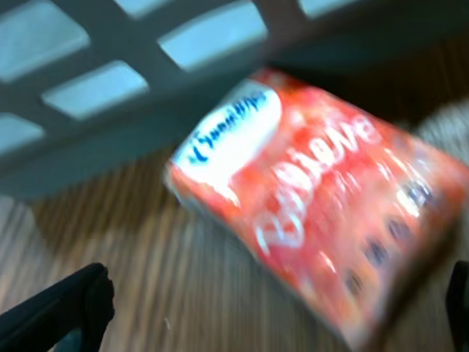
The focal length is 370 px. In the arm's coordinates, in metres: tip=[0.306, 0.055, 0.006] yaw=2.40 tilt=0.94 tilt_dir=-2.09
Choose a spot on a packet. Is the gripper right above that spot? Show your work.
Packet: pixel (339, 197)
Spot straight below the gripper: (297, 292)
Error right in the picture ≈ 0.018 m
Error up in the picture ≈ 0.018 m
Picture right, in the arm's axes = (cos(yaw), sin(yaw)) = (cos(2.40), sin(2.40)) = (-0.737, 0.675)
Picture up, in the arm's axes = (-sin(yaw), cos(yaw)) = (-0.675, -0.737)
Move = error right × picture right + error up × picture up = 0.018 × (-0.737, 0.675) + 0.018 × (-0.675, -0.737) = (-0.025, -0.001) m
New position = tip + move = (0.306, 0.055) + (-0.025, -0.001) = (0.281, 0.054) m
Length of the move = √((-0.025)² + (-0.001)²) = 0.025 m
Lined up (within 0.02 m)? 0.025 ≥ 0.02, so no
